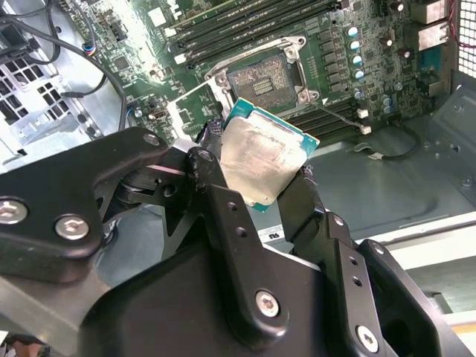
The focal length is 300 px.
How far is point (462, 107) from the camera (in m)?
0.237
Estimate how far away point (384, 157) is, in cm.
28.8
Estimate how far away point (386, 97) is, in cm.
30.2
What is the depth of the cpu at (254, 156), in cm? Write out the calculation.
True span ≈ 3.9 cm
Edges: (222, 138), (292, 177)
Apparent span = √((292 − 222)² + (177 − 138)²) = 80 px
Distance from the camera = focal length × true span ÷ apparent span = 300 × 3.9 ÷ 80 = 14.6 cm
